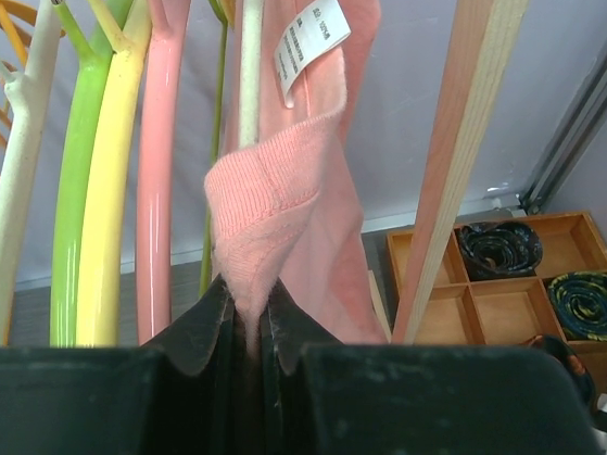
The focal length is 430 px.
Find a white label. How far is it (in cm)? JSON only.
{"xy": [318, 29], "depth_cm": 14.3}
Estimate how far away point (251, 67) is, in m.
0.133
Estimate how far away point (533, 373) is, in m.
0.033
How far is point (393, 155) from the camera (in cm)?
56.6
